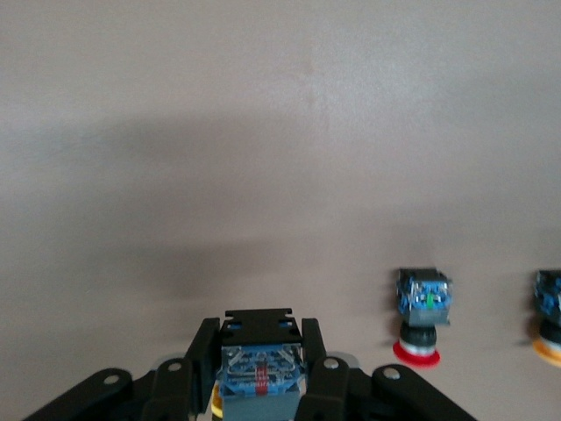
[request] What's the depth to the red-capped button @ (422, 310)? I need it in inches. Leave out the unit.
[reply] 10.5
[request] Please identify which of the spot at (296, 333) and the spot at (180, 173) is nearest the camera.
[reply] spot at (296, 333)
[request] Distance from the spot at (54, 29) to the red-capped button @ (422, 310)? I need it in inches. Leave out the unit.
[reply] 13.2
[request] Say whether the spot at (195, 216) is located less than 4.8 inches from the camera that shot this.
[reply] no
